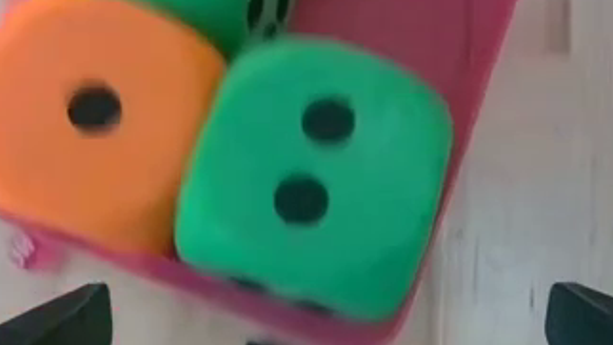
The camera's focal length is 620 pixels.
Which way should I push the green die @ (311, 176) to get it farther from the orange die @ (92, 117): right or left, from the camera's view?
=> Right.
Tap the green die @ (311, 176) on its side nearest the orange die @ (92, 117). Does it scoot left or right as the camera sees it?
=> Right.
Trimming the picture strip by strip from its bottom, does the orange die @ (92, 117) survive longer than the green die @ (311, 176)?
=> Yes.
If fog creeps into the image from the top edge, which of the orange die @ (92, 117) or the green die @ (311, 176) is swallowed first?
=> The orange die.
